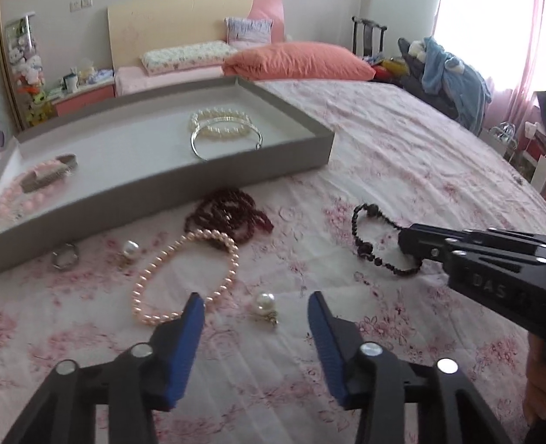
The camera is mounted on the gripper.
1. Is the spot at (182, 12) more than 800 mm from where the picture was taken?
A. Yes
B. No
A
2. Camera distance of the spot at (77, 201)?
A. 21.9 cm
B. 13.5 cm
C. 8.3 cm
B
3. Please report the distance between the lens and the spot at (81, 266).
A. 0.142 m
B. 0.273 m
A
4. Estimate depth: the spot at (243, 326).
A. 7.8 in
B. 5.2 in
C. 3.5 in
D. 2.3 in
B
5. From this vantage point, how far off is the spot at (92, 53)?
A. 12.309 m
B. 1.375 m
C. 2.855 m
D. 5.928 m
B
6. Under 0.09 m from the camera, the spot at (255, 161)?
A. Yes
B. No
B
